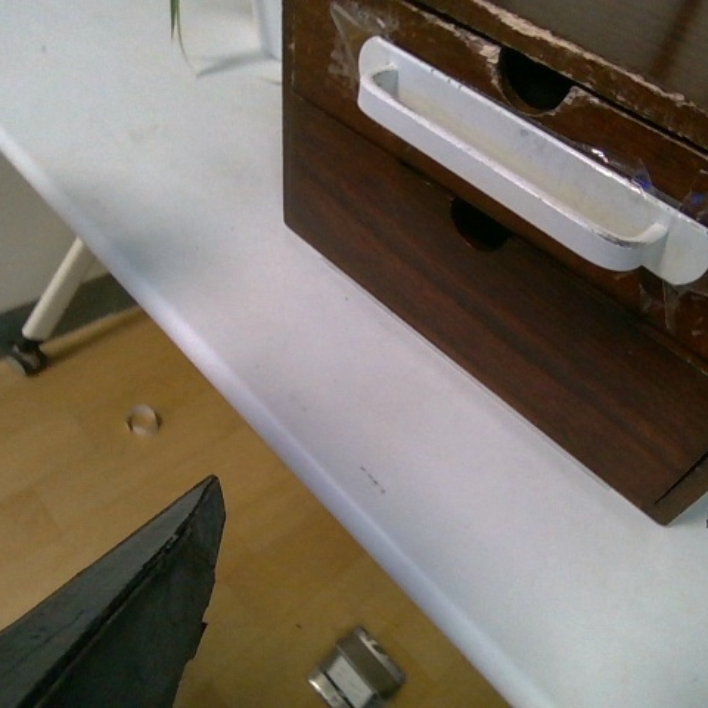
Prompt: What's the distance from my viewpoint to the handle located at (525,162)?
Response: About 10.7 inches

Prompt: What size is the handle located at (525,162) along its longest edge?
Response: About 7.3 inches

